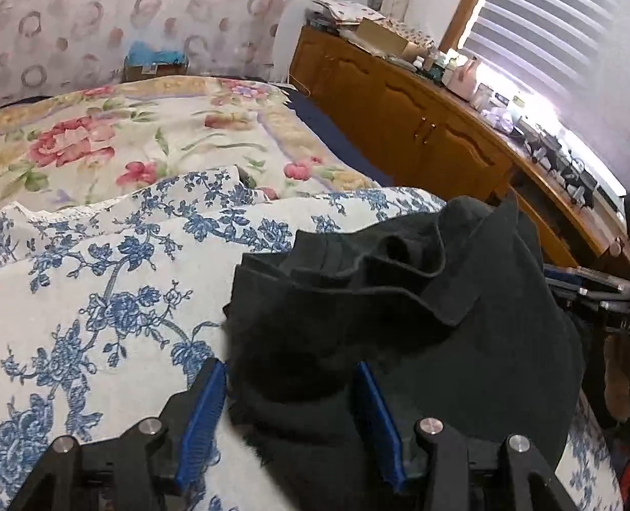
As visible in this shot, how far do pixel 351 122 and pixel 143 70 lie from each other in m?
1.125

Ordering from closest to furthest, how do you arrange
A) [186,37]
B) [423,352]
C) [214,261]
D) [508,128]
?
[423,352], [214,261], [508,128], [186,37]

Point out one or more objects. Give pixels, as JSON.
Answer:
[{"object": "black garment", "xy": [397, 314]}]

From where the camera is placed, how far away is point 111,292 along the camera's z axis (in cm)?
12.6

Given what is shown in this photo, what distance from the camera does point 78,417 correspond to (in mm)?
85

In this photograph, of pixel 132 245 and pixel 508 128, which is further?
pixel 508 128

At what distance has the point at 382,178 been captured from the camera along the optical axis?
89.8 cm

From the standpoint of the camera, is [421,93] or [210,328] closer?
[210,328]

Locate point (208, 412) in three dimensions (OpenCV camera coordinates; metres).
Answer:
(-0.034, 0.050, 0.086)

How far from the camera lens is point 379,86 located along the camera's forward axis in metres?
1.341

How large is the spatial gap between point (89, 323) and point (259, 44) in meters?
1.965

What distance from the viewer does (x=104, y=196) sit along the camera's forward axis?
50.0 cm

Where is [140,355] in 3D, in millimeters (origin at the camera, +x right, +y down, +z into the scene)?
(-75, 42, 114)

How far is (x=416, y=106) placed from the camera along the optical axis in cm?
121.3

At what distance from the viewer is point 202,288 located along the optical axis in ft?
0.480

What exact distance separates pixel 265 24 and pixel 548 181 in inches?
65.93

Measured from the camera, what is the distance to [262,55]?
1621 mm

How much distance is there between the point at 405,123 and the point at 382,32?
562 millimetres
